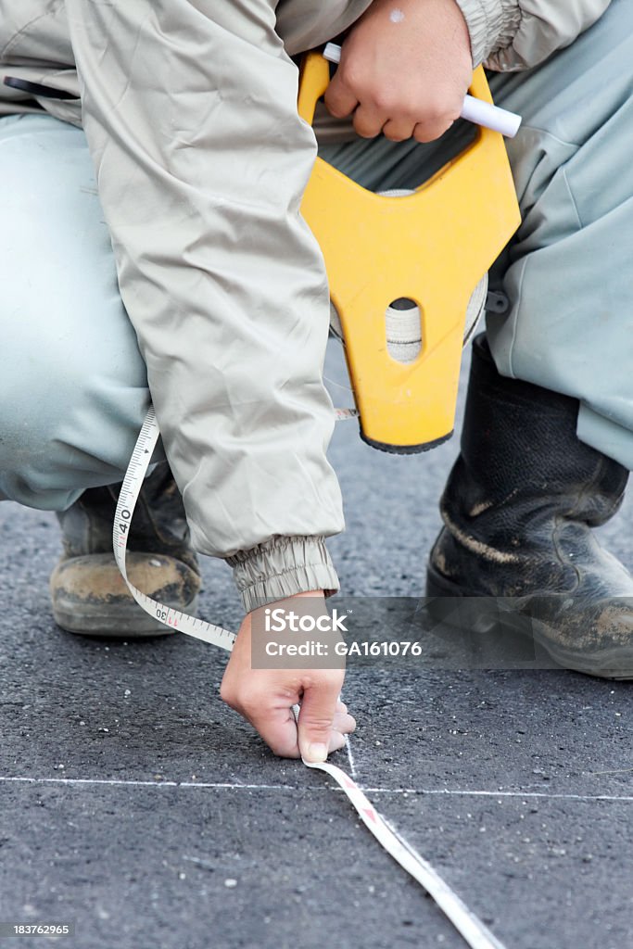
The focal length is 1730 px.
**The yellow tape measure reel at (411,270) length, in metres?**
0.32

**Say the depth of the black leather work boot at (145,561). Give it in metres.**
1.57

